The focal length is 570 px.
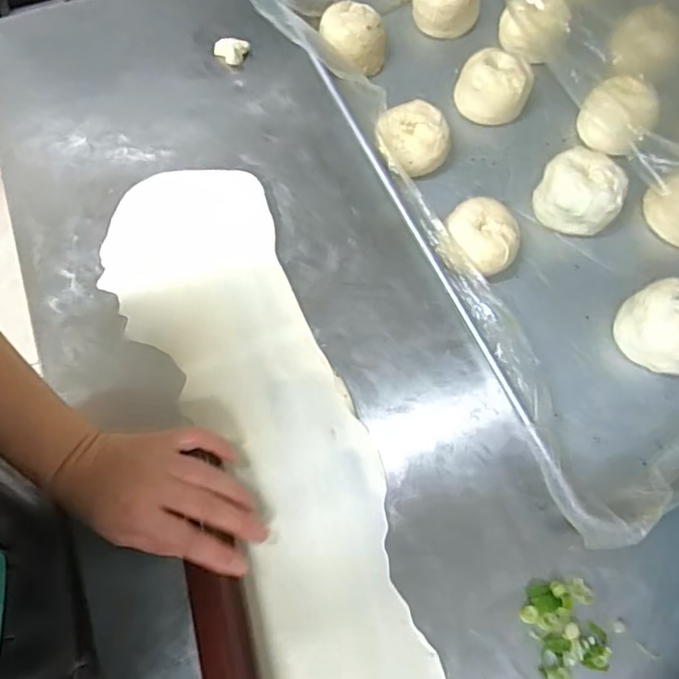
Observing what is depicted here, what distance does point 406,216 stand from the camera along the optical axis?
0.514 meters

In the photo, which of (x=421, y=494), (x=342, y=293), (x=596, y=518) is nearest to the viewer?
(x=596, y=518)

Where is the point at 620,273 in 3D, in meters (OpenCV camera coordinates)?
(0.261, -0.062, 0.533)

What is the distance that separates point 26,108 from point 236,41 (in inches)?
9.28

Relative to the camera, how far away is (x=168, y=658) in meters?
0.418

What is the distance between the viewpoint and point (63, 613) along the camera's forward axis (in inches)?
15.57

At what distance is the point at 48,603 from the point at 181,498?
4.09 inches

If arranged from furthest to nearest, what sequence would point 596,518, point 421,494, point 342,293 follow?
point 342,293 > point 421,494 > point 596,518

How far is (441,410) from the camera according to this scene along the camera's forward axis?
1.586 ft

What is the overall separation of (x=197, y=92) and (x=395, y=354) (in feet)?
1.209

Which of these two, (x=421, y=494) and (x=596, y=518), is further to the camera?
(x=421, y=494)

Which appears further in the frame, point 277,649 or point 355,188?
point 355,188

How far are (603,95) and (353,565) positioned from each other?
1.568ft

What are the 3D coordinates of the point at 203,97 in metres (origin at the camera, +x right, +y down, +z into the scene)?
(-0.147, -0.262, 0.621)

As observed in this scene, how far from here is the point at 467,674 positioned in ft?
1.365

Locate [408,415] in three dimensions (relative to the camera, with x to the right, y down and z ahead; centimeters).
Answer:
(5.8, 6.4, 48.2)

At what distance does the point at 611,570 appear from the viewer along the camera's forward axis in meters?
0.439

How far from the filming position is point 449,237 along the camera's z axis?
1.632 ft

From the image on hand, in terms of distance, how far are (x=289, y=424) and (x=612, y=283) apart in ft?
1.058

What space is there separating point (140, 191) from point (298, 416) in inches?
10.89

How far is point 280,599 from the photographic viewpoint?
430mm

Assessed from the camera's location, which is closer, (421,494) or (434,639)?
(434,639)

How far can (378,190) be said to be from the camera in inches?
21.88
